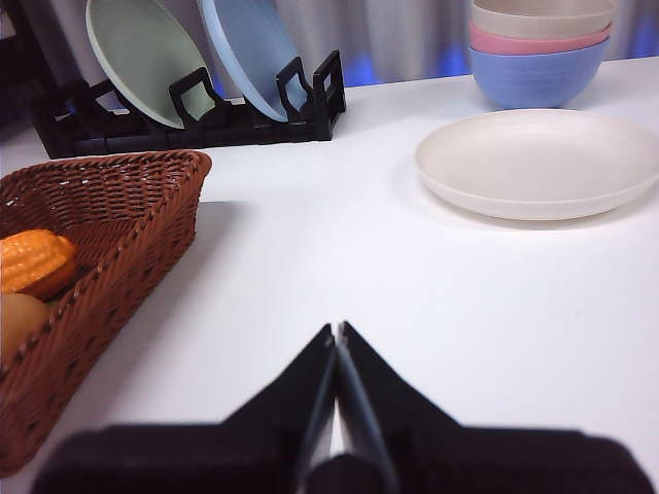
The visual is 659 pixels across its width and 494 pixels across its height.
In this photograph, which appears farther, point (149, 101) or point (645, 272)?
point (149, 101)

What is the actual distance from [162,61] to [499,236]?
523mm

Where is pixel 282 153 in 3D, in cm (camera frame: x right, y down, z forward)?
(-6.6, -11.0, 55.4)

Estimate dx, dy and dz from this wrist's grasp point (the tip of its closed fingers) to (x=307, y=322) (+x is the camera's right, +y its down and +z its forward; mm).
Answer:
(-20, 20, 175)

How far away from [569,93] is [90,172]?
49.1 centimetres

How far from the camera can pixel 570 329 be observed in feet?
0.858

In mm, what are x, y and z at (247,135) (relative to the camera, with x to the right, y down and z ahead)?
(-114, -140, 589)

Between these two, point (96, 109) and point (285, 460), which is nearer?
point (285, 460)

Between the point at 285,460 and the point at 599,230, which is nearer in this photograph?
the point at 285,460

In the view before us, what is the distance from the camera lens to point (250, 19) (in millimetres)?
594

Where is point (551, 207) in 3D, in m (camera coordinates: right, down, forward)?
(0.148, -0.027, 0.324)

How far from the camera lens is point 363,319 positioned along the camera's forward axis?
0.961ft

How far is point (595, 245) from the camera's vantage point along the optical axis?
32.1cm

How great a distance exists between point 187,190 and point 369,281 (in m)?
0.152

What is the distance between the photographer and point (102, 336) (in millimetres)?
287

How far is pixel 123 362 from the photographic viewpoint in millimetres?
290

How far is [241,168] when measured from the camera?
0.534 metres

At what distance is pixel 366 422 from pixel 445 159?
394mm

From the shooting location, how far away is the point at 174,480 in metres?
0.053

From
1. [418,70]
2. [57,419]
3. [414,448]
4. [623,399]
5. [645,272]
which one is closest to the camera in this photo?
[414,448]

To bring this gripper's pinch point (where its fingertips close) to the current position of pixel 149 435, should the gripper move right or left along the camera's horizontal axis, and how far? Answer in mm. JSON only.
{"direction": "left", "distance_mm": 24}

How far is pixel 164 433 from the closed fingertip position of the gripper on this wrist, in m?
0.071

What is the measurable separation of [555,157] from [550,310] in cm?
20.6

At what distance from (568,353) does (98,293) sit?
0.254 meters

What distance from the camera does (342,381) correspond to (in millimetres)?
113

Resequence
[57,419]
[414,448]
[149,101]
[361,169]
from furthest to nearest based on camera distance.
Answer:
[149,101], [361,169], [57,419], [414,448]

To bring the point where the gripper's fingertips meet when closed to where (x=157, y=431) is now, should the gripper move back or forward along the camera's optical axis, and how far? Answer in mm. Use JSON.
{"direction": "back", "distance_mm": 66}
